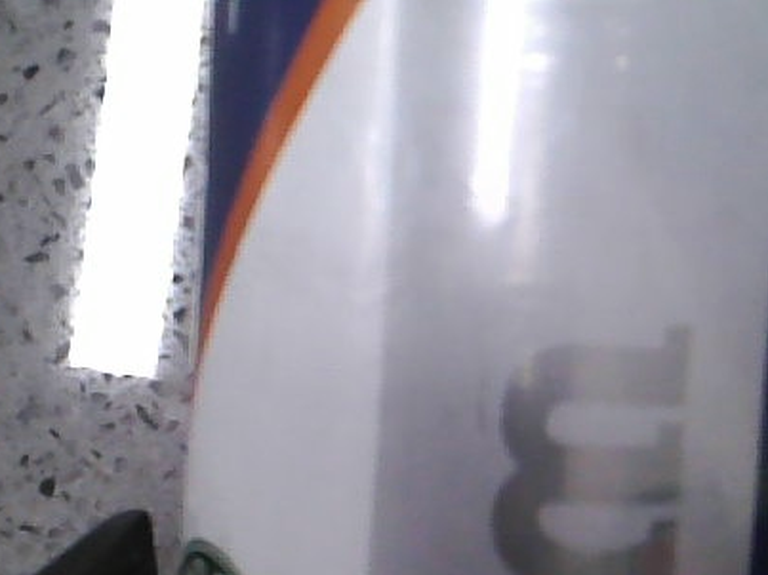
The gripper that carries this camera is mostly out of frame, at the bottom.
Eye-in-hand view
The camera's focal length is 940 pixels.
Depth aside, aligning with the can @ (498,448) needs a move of 0.0 in right and 1.3 in up.
